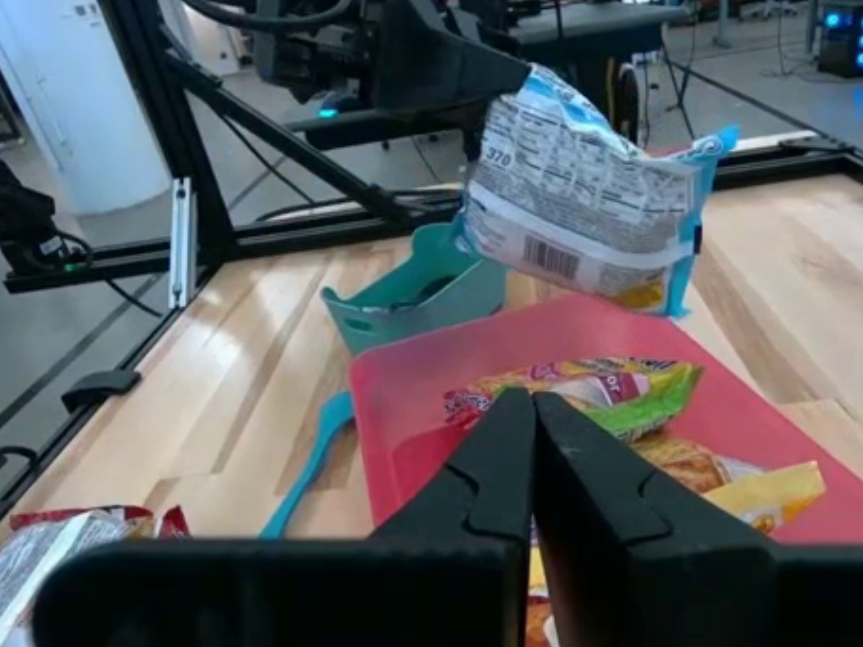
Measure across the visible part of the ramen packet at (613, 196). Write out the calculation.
True size ≈ 11.4 cm
Edges: (480, 152), (699, 224)
Size in the image = √((699 - 480)² + (224 - 152)²) = 231 px
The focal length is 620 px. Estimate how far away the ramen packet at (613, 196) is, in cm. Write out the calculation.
Distance from the camera = focal length × true size / size in the image = 620 × 11.4 / 231 = 30.6 cm
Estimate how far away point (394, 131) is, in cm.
116.9
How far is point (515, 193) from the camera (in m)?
0.31
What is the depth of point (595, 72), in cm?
121.3
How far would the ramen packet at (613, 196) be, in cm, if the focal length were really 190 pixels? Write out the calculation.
Distance from the camera = focal length × true size / size in the image = 190 × 11.4 / 231 = 9.4 cm
